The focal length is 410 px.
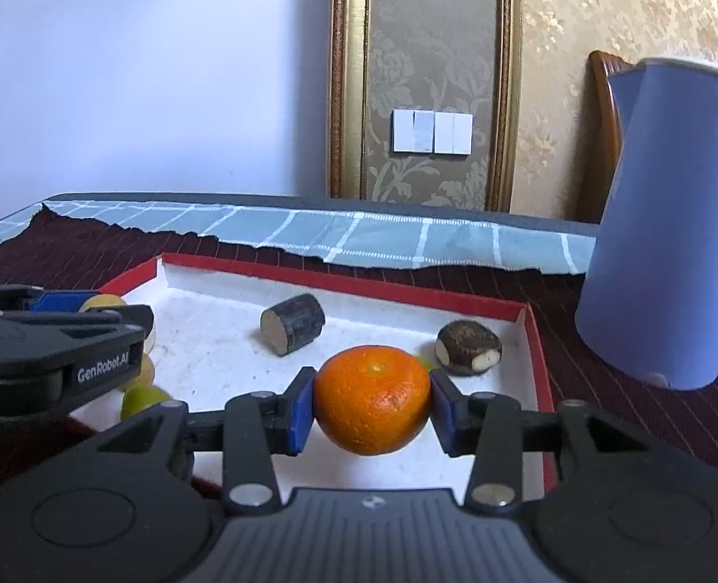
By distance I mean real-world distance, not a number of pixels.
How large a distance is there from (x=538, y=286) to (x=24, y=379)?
0.39 metres

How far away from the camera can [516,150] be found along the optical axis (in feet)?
2.93

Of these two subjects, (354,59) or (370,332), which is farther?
(354,59)

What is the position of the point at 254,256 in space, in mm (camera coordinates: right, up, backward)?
(-110, 36, -425)

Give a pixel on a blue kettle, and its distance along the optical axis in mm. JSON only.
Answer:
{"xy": [685, 250], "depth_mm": 208}

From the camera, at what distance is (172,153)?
0.88 meters

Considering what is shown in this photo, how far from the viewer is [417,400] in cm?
12.2

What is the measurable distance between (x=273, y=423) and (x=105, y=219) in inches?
24.50

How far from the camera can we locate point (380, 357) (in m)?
0.13

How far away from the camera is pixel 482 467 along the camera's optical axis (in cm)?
6.6

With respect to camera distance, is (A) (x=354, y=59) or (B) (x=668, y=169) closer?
(B) (x=668, y=169)

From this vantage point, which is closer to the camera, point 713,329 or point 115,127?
point 713,329

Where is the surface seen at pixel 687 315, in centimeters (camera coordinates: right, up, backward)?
(22.2, -1.8, -21.6)

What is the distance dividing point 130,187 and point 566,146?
1.09 meters

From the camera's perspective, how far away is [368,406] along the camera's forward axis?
11.7cm

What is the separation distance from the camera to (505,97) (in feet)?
2.56

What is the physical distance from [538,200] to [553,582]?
1.04 m

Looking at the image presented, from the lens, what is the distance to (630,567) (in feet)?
0.12
